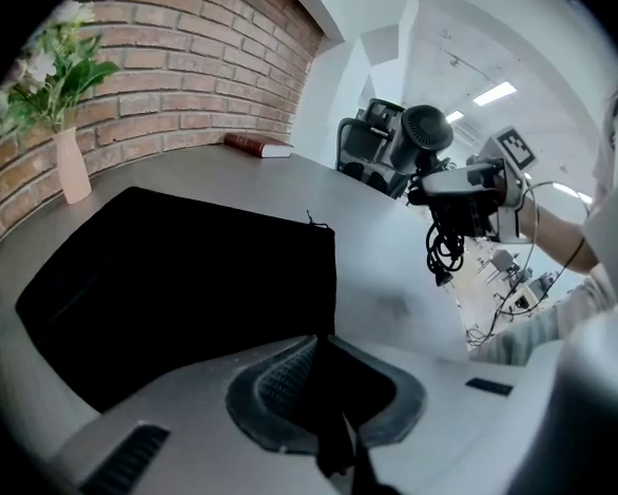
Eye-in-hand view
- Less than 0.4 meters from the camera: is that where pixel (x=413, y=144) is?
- yes
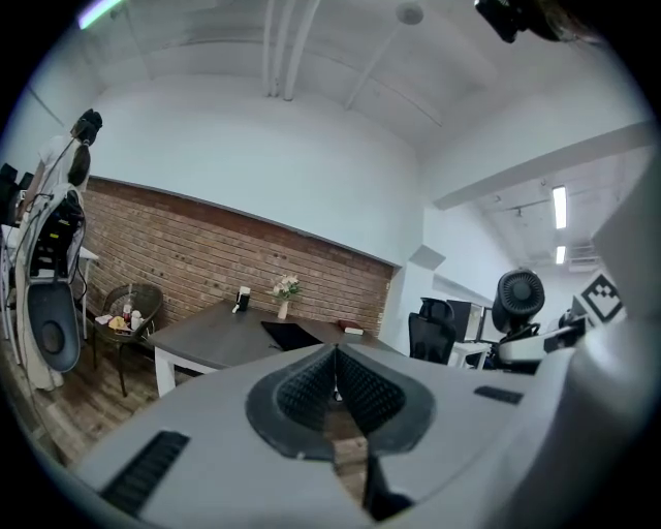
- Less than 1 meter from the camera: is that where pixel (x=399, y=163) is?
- no
